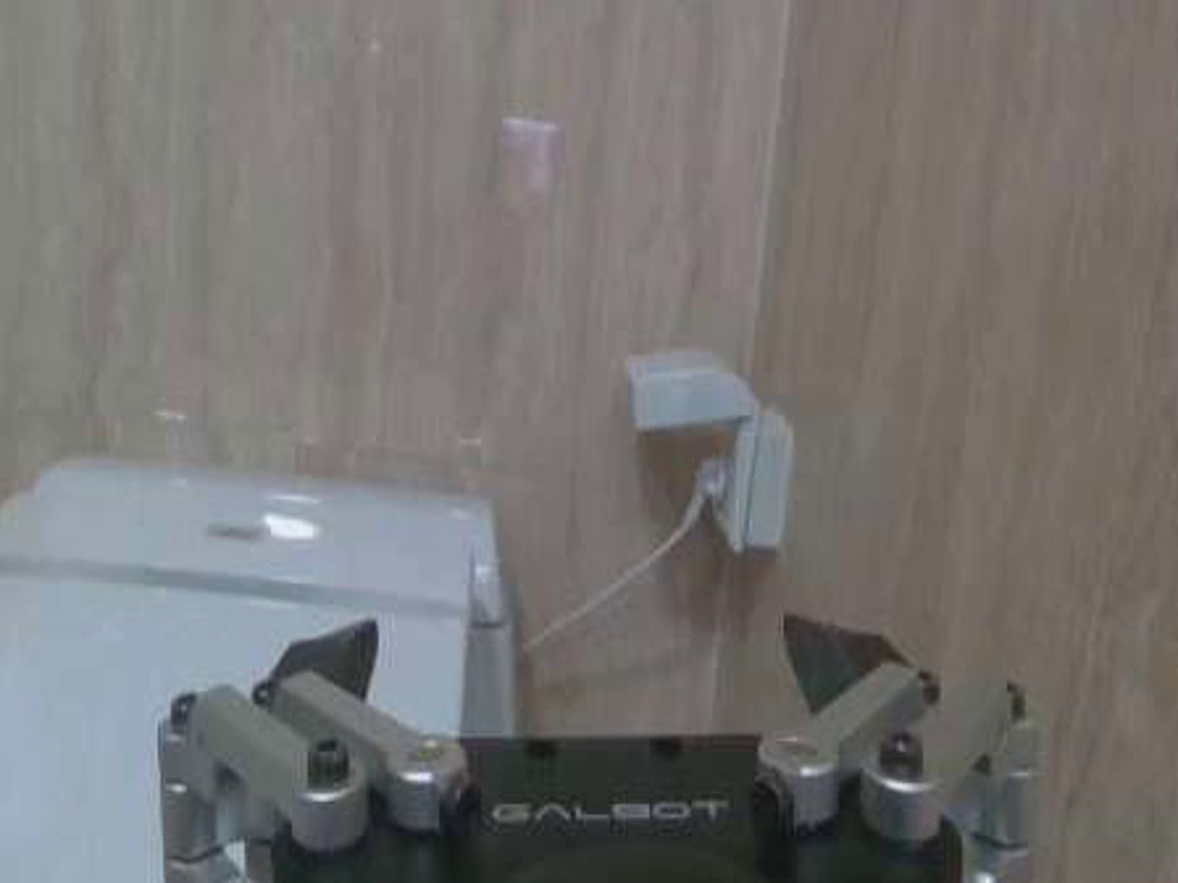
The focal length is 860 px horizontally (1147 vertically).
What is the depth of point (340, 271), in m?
0.906
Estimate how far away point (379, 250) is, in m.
0.906
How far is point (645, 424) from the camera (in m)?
0.805
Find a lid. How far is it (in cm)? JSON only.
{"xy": [400, 550], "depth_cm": 69.6}
